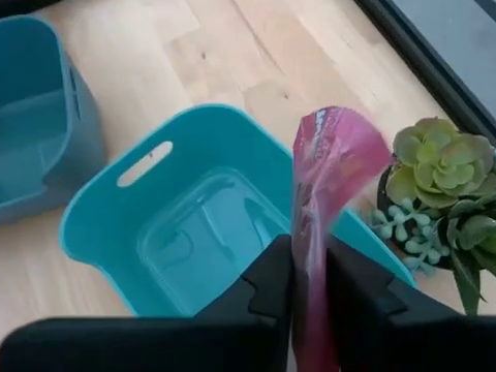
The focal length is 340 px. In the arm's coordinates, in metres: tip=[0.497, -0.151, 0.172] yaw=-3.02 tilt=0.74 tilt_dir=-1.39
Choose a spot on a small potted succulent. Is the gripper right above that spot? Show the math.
Small potted succulent: at (477, 199)
Where the gripper would land: (307, 245)
Gap right in the image ~ 0.106 m
Gap up in the image ~ 0.045 m
Image right, in the arm's axes = (cos(yaw), sin(yaw)) = (cos(-3.02), sin(-3.02)) = (-0.993, -0.121)
Image up, in the arm's axes = (-sin(yaw), cos(yaw)) = (0.121, -0.993)
Move = gap right * image right + gap up * image up = 0.106 * (-0.993, -0.121) + 0.045 * (0.121, -0.993) = (-0.100, -0.058) m
New position = tip + move = (0.497, -0.151) + (-0.100, -0.058) = (0.397, -0.209) m
Length of the move = sqrt((-0.100)**2 + (-0.058)**2) = 0.116 m
Lined up (within 0.02 m)? 0.116 >= 0.02, so no
